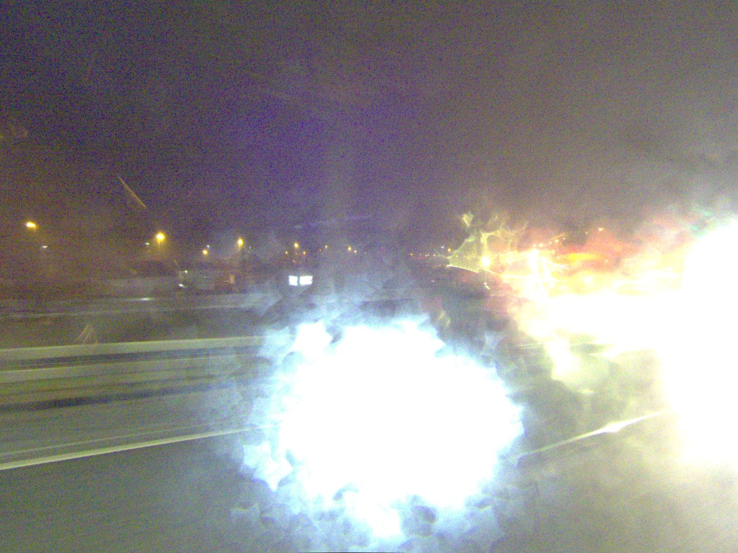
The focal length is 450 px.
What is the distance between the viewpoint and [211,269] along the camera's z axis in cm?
1020

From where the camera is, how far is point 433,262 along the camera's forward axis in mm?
11402

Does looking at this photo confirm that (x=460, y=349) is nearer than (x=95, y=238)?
Yes

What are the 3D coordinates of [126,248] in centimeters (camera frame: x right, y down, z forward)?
(-667, -75, 1224)

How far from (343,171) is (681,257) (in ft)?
39.2

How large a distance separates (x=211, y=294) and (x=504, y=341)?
22.5 ft

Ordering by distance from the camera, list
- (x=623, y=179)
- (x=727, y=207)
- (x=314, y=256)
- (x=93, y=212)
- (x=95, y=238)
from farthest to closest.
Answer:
(x=727, y=207), (x=314, y=256), (x=623, y=179), (x=93, y=212), (x=95, y=238)

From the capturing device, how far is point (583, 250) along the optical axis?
870 inches

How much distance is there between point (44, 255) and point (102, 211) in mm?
1614

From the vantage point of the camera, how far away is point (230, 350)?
5.15 m

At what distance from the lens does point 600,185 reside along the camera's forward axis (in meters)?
14.2

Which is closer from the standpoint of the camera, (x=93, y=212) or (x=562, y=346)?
(x=562, y=346)

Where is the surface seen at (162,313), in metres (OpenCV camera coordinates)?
(-4.20, 0.72, 9.06)

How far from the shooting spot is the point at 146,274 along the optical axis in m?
9.37

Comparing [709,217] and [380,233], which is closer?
[709,217]

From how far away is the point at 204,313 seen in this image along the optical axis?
8.90m

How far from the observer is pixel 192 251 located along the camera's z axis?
10.0 metres

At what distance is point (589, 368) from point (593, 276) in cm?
1703

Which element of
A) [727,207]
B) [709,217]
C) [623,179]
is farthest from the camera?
[727,207]

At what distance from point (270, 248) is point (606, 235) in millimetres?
16225

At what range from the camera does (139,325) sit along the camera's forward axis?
27.3 feet

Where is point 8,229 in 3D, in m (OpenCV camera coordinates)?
(-8.16, -1.02, 10.00)

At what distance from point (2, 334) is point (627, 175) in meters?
16.2
